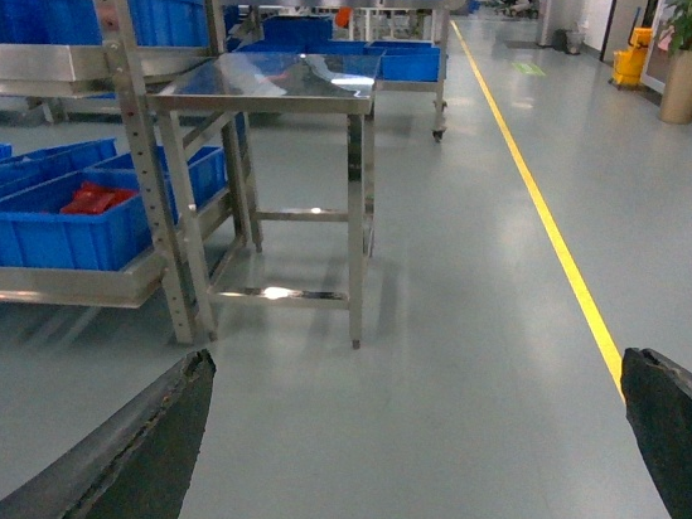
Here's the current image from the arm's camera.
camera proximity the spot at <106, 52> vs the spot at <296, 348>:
spot at <106, 52>
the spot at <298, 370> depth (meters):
1.52
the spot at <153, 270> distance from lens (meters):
1.43
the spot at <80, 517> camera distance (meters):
0.06
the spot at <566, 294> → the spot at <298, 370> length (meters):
1.04
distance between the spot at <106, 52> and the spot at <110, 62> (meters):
0.02
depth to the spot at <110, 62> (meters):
1.16
